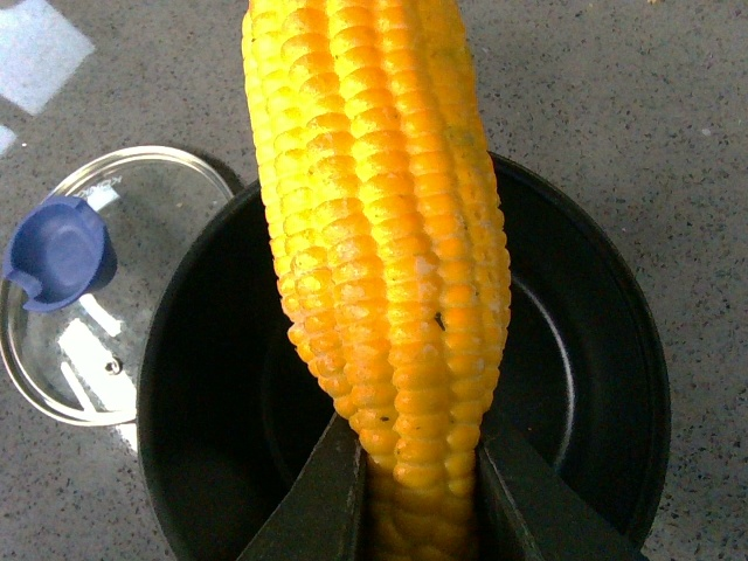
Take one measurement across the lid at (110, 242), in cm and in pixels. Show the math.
Physical span ≈ 16.7 cm
Endpoints: (38, 407), (152, 147)
Span in pixels = √((152 − 38)² + (407 − 147)²) = 284 px
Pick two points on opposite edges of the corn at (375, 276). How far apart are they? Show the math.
Physical span ≈ 4.2 cm
Endpoints: (280, 294), (506, 253)
Span in pixels = √((506 − 280)² + (294 − 253)²) = 230 px
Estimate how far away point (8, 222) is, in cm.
30.5
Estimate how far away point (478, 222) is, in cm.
8.1
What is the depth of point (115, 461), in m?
0.246
